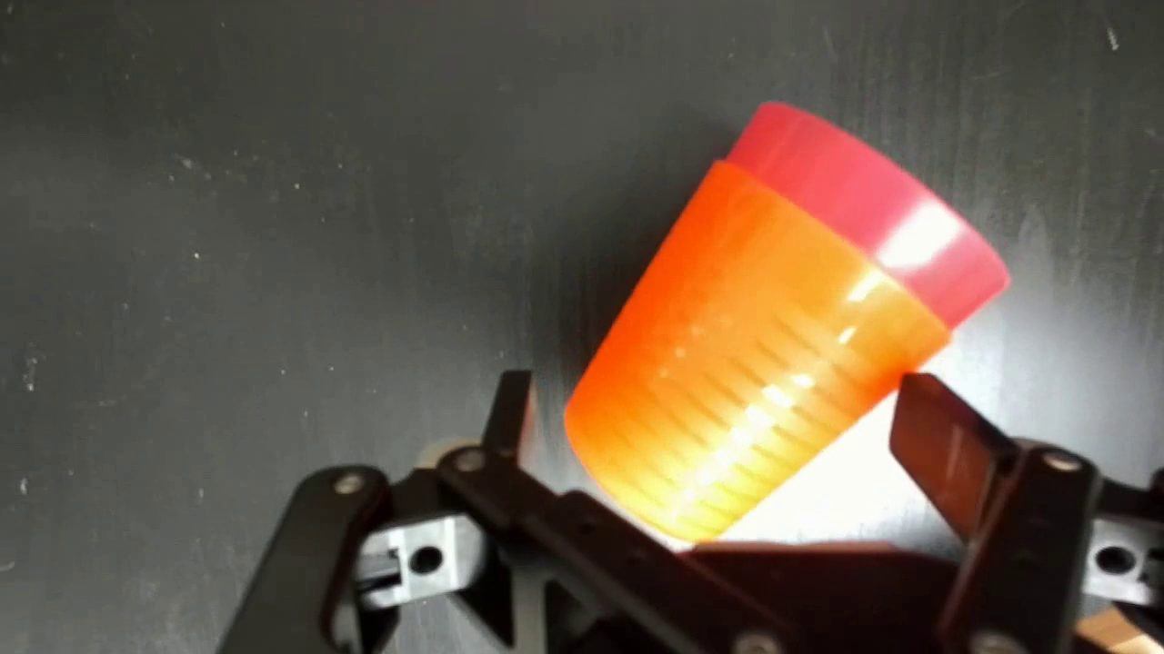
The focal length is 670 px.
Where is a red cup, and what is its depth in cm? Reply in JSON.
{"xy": [867, 203], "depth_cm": 13.4}
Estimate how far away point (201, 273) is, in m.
0.22
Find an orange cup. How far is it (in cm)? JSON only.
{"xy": [745, 362], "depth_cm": 14.4}
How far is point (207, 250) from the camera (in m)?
0.22
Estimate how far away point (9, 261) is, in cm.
22.1
